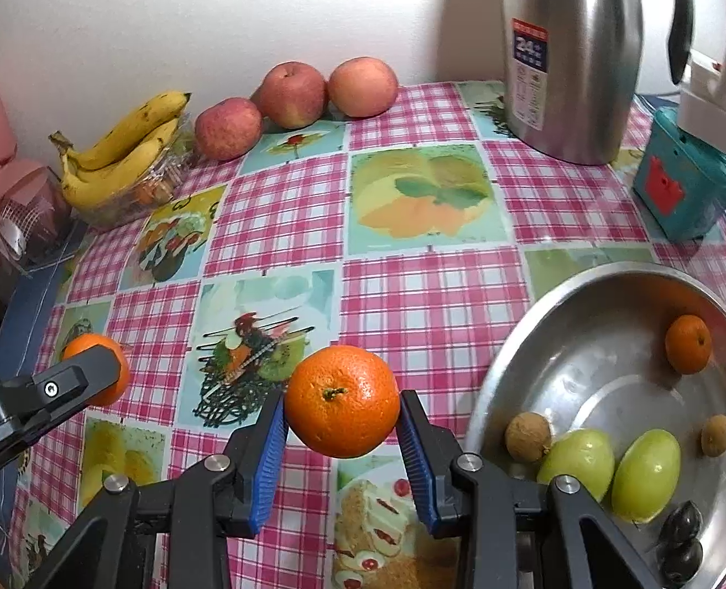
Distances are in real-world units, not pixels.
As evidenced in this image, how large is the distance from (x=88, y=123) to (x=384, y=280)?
0.521 m

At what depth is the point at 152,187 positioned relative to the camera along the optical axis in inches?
12.57

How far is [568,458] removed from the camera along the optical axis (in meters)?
0.120

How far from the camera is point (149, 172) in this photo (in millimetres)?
299

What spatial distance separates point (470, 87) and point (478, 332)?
30.2 centimetres

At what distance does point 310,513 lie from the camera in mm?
163

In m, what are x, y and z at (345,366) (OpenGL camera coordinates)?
(-0.006, -0.023, -0.106)

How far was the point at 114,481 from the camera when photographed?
5.6cm

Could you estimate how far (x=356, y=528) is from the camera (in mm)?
155

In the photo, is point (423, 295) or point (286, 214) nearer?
point (423, 295)

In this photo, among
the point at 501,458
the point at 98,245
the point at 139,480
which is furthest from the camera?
the point at 98,245

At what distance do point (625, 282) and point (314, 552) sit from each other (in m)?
0.241

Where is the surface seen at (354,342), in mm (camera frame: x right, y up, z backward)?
(-5, -30, -210)

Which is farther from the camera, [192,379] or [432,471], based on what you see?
[192,379]

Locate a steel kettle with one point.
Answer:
(570, 43)

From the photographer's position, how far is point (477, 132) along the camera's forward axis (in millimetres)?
285

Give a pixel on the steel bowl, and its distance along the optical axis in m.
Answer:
[584,287], 0.160 m

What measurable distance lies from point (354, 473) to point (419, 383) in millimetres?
64

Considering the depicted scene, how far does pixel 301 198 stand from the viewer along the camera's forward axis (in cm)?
28.0

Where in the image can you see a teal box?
(683, 187)
